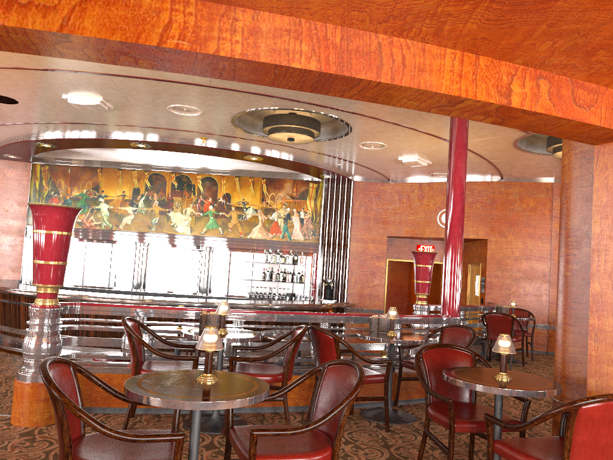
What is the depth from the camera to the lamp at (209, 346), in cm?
247.1
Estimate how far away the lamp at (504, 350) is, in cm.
301.4
